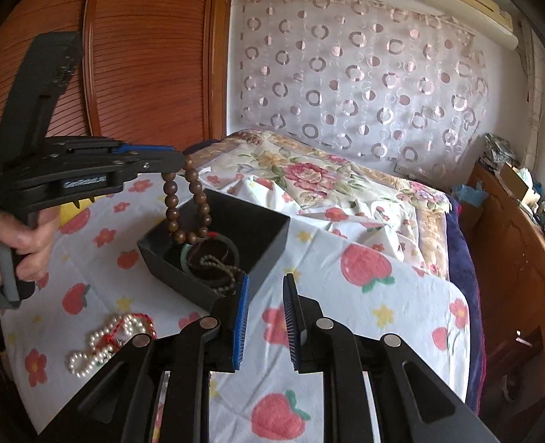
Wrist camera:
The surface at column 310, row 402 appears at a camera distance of 150 mm.
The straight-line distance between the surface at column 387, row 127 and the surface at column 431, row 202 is 983 mm.
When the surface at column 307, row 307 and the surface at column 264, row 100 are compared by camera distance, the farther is the surface at column 264, row 100.
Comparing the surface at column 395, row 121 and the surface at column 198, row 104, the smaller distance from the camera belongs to the surface at column 198, row 104.
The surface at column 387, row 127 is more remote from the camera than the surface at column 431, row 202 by 661 mm.
